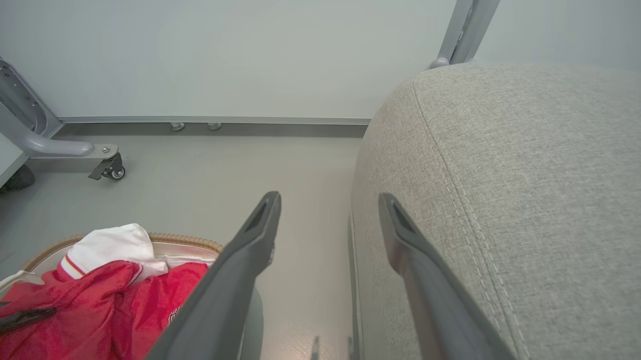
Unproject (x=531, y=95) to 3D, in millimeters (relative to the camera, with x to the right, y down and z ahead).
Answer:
(182, -72, 205)

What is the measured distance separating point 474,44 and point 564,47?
7.84 inches

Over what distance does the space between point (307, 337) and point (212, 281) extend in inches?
15.39

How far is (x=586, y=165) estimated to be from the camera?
15.0 cm

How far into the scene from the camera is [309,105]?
0.61 m

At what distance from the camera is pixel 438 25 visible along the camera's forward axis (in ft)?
1.55

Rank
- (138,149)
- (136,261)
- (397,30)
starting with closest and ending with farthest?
(136,261), (397,30), (138,149)

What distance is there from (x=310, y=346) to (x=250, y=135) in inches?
21.02

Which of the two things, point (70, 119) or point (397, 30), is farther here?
point (70, 119)

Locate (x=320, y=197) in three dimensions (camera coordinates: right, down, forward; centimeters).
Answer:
(0.1, 4.3, 56.2)

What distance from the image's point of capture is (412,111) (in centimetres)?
24.4

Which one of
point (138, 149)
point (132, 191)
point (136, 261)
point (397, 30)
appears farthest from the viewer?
point (138, 149)

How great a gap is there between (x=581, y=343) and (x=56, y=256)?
529 mm

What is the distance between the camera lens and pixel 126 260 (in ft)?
1.09

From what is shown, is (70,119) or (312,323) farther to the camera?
(70,119)

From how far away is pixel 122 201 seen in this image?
550 mm

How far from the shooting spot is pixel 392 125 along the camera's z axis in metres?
0.26

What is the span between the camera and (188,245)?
13.38 inches

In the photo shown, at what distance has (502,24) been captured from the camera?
0.47 metres

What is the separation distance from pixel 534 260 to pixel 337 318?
347 mm

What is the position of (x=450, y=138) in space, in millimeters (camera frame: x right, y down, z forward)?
(106, -33, 198)

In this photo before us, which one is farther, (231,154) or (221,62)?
(231,154)

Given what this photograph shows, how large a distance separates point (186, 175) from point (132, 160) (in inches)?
6.74
